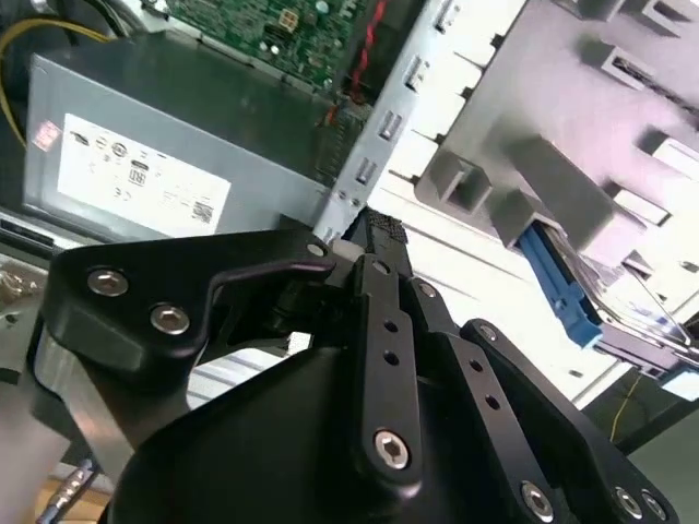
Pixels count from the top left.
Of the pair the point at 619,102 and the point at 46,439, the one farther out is the point at 46,439.
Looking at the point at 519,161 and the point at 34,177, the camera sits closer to the point at 34,177.
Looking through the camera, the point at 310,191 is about 21 centimeters away.
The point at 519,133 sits 34 centimeters from the camera.
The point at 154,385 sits 7 centimeters from the camera.
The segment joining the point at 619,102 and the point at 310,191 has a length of 26 centimeters.
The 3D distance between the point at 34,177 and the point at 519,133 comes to 32 centimeters.
